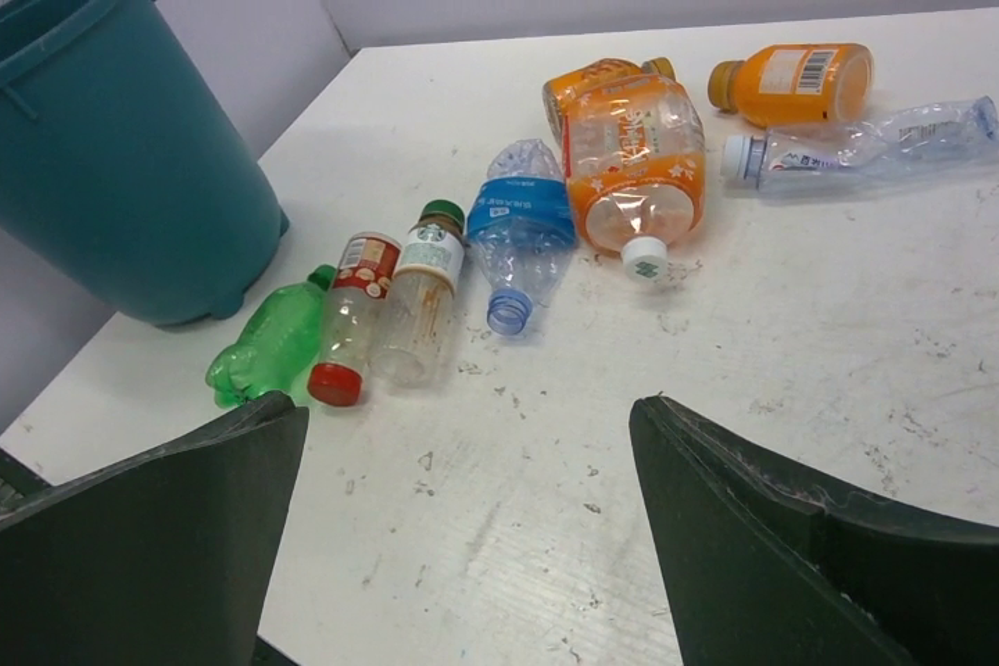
| TCP lateral offset to the green bottle at column 258, row 364 | 16 centimeters left. |
| the orange-labelled bottle at column 802, row 82 distance (gripper tips) | 45 centimeters. |
| gripper approach distance the green bottle at column 258, row 364 | 19 centimeters. |
